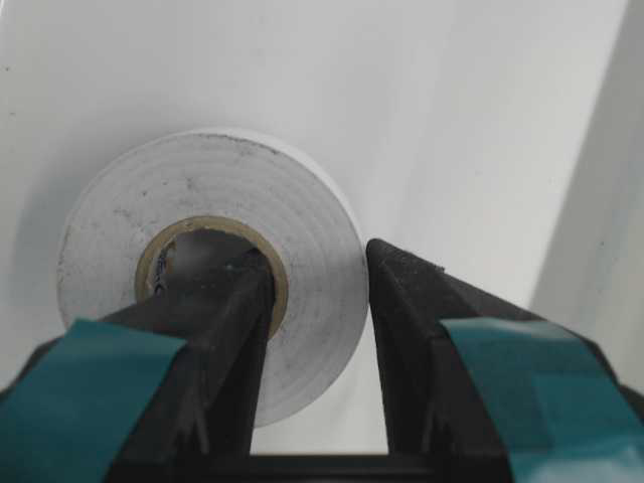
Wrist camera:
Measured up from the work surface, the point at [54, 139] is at zero centimetres.
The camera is seventeen centimetres above the work surface.
